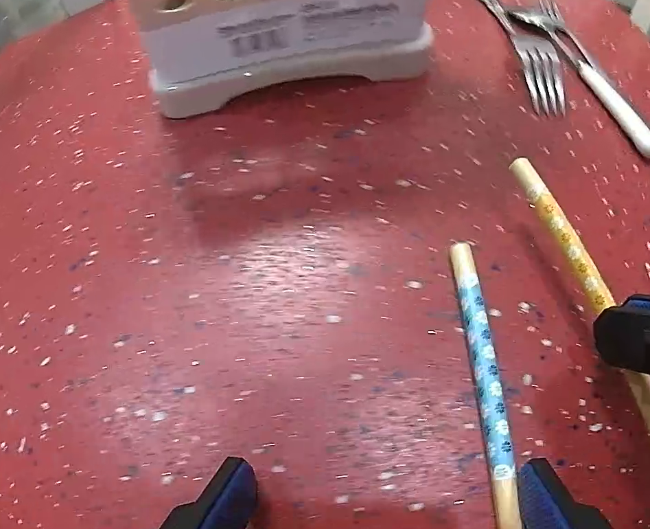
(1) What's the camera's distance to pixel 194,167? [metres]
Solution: 0.19
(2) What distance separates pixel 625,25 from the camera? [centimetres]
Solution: 28
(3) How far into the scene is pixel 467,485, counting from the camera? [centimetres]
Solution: 11
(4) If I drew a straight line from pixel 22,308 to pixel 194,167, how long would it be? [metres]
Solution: 0.11
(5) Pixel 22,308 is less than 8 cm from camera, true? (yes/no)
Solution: No
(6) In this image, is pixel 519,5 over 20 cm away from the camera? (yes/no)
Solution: Yes
